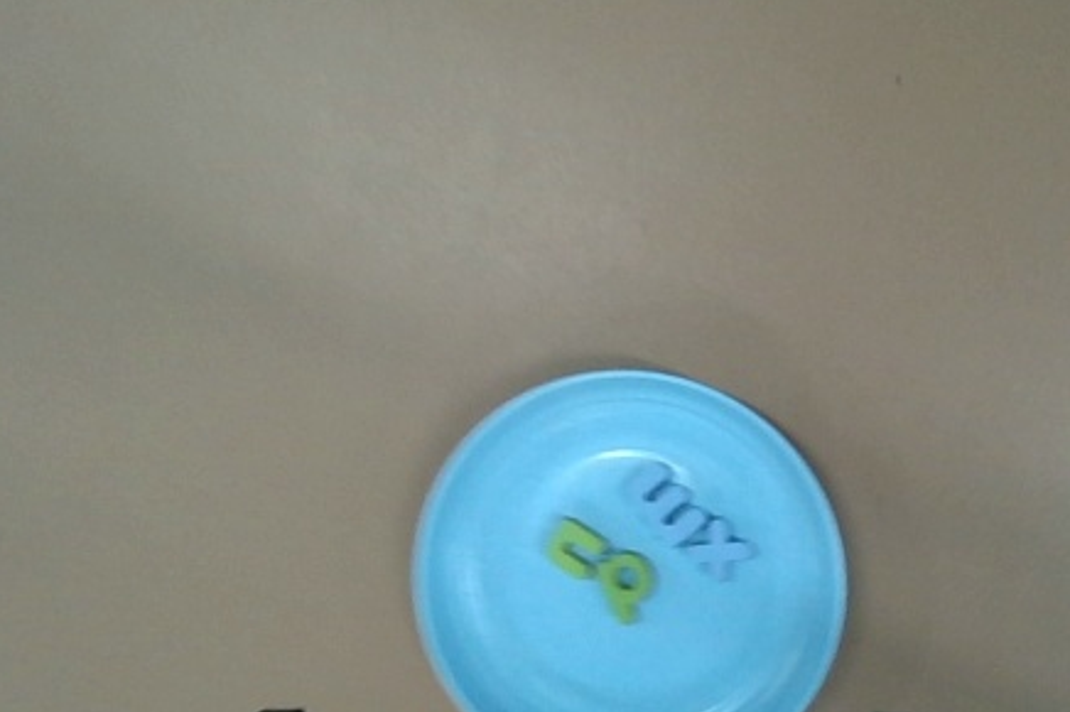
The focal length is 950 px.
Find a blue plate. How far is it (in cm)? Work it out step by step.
Location: (631, 575)
Edge pixels: (415, 601), (843, 562)
Size in the image = √((843 - 415)² + (601 - 562)²) = 430 px
Actual size ≈ 20.1 cm
Depth = focal length × actual size / size in the image = 950 × 20.1 / 430 = 44.4 cm
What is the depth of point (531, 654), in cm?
46.7
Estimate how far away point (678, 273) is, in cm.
45.2
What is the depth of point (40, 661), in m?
0.50
